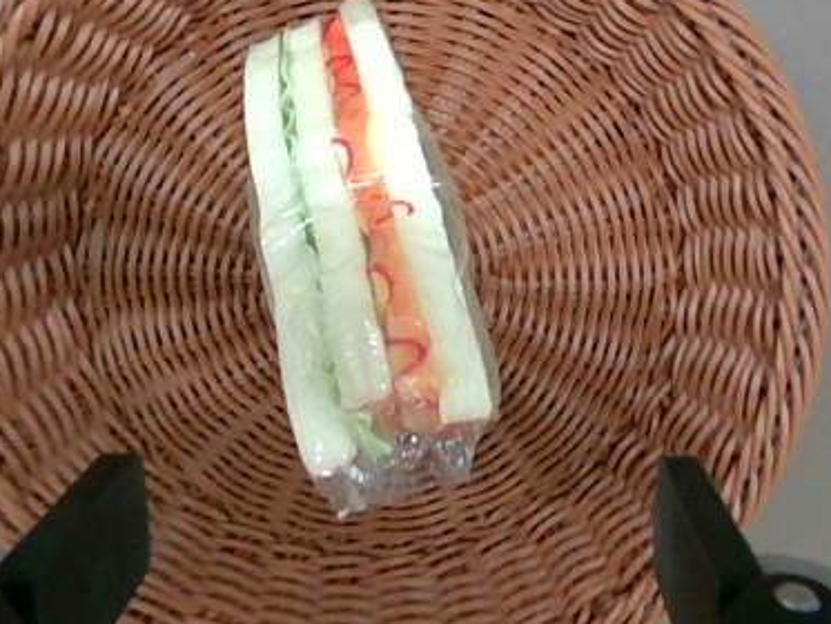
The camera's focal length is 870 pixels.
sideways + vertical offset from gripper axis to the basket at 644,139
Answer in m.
0.076 m to the right, then 0.046 m up
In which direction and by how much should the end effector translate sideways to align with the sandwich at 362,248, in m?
0.016 m to the left
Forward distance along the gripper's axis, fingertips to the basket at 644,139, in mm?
Approx. 162 mm
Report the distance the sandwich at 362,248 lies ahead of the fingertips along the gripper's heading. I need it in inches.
Approx. 2.7 in
